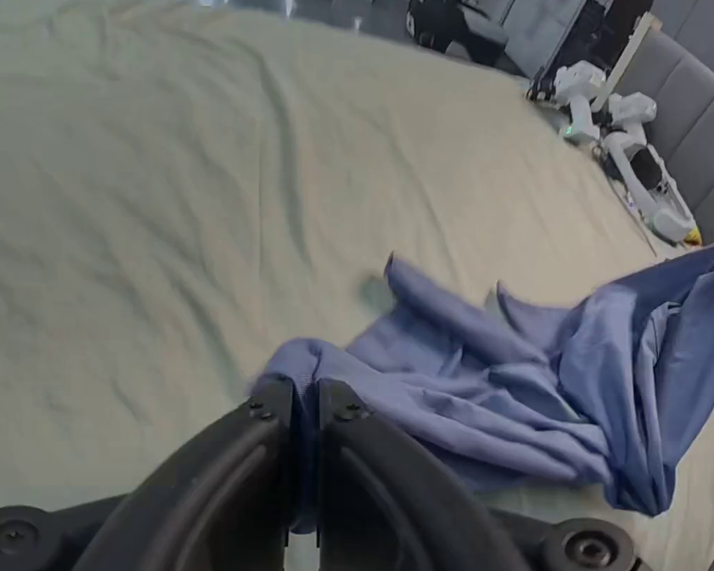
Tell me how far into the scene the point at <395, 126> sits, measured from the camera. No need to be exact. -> Approximately 0.56 meters.
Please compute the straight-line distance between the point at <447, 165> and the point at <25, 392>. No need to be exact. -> Approximately 0.56 meters.
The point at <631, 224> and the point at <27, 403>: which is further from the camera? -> The point at <631, 224>.
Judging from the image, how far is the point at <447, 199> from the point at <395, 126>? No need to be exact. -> Approximately 0.16 meters.
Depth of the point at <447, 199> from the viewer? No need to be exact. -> Approximately 0.50 meters.
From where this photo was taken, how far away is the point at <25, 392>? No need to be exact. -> Approximately 0.21 meters.
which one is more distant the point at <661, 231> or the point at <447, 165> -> The point at <661, 231>.
